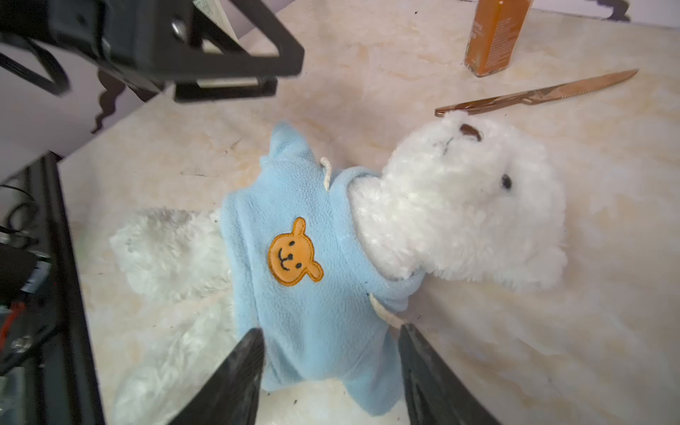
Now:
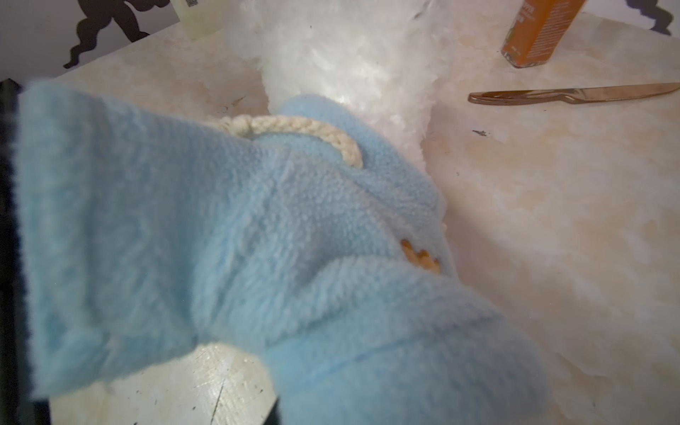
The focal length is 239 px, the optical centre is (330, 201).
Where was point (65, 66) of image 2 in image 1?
[92, 132]
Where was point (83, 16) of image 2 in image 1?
[103, 89]
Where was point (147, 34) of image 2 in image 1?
[156, 93]
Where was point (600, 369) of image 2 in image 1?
[555, 348]
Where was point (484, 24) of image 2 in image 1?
[449, 39]
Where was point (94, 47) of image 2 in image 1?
[113, 111]
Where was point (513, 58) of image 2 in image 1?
[475, 69]
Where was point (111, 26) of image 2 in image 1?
[126, 92]
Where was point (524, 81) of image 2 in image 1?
[486, 89]
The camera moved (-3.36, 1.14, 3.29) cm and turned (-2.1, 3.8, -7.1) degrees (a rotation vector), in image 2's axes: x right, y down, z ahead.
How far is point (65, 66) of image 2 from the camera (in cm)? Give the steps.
In image 1: (92, 132)
Lens distortion: small, but non-square pixels can throw off triangulation
Depth by eye: about 44.0 cm
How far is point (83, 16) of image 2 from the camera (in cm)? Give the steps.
In image 1: (103, 89)
Lens distortion: small, but non-square pixels can throw off triangulation
Depth by eye: about 41.9 cm
